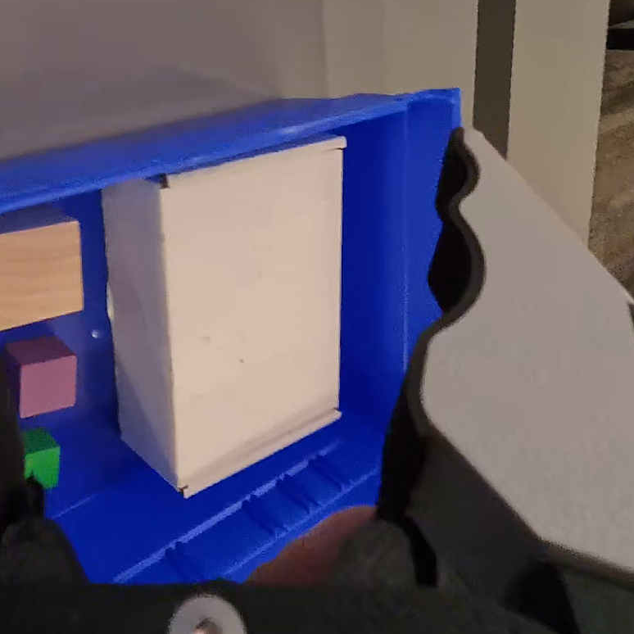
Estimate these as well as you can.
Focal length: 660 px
Prompt: Work out how far the spot at pixel column 107, row 449 is from the camera's viewpoint. Use inches.
Response: around 14 inches

Prompt: Given 2.1 inches, is the spot at pixel column 556, row 307 nearer the camera than that? (Y/N)
Response: N

Prompt: What's the distance from my viewpoint to the spot at pixel column 525, row 237? Use inches.
Response: around 4 inches

Prompt: Depth check: which is nearer the camera, the spot at pixel column 592, row 409 or the spot at pixel column 209, row 21?
Response: the spot at pixel column 592, row 409

Prompt: Distance of the spot at pixel column 525, row 237 relative to the spot at pixel column 209, row 21? Use inches.
Response: around 10 inches

Prompt: The spot at pixel column 248, row 308 and the spot at pixel column 592, row 409: distance? Use inches.
Response: around 9 inches

